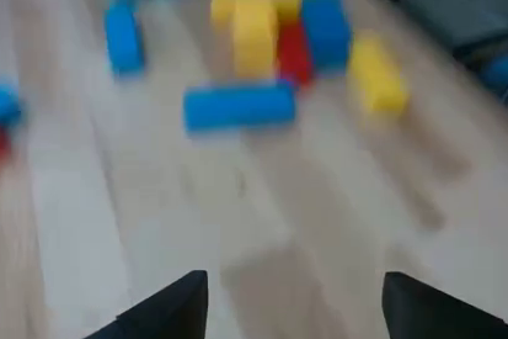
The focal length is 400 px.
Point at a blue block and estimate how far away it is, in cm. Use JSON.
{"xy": [240, 104], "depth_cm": 26.7}
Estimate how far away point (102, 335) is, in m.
0.067
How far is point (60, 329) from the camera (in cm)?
19.6
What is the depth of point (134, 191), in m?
0.244
